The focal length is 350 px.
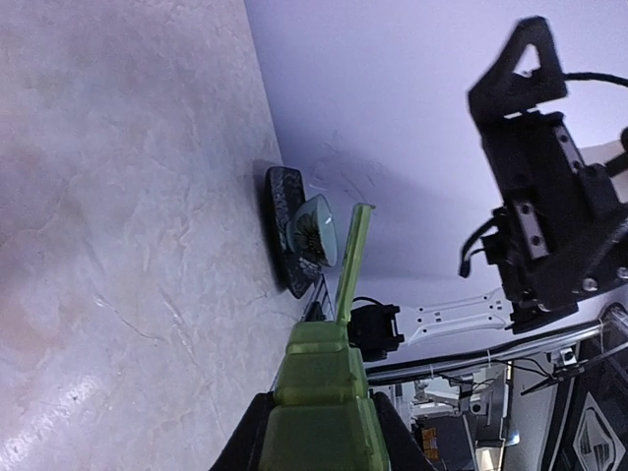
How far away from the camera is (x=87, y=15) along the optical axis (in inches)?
7.26

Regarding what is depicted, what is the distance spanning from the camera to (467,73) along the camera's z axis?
611mm

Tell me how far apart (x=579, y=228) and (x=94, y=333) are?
280mm

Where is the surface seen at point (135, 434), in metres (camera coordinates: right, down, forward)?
(-0.114, 0.127, 0.177)

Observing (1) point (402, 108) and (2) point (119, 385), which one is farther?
(1) point (402, 108)

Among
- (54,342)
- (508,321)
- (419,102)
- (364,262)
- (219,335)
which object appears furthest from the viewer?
(364,262)

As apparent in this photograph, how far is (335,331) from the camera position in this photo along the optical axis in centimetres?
11.0

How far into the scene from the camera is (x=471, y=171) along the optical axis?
0.66m

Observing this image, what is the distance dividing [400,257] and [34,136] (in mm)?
690

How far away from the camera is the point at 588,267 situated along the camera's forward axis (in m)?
0.13

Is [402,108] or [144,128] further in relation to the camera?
[402,108]

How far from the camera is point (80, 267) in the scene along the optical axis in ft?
0.56

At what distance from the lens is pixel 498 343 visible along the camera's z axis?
74.4 cm

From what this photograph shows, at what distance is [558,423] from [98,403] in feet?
16.73

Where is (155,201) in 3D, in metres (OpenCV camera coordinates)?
(-0.126, -0.027, 0.256)

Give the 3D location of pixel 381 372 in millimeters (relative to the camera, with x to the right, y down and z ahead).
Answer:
(166, 338, 806)

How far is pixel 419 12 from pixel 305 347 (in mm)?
733

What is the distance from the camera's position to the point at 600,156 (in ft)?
0.54

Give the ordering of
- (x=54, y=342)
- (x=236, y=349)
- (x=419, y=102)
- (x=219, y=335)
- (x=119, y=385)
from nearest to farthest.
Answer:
(x=54, y=342), (x=119, y=385), (x=219, y=335), (x=236, y=349), (x=419, y=102)

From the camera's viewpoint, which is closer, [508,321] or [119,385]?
[119,385]

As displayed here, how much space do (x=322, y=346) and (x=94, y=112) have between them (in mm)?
216

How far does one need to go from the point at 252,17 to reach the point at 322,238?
1.734 feet

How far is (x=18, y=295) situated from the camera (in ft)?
0.41
